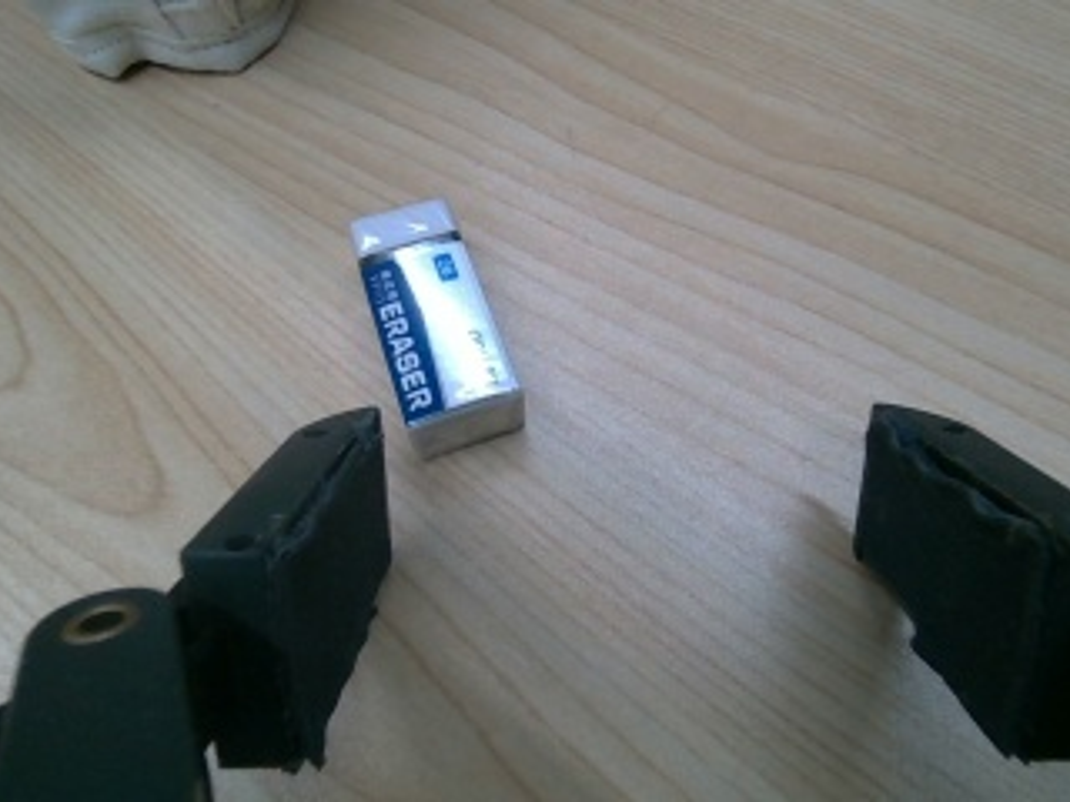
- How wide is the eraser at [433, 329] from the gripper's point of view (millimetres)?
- 17 mm.
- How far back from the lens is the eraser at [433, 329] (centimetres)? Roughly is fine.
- 11 cm.
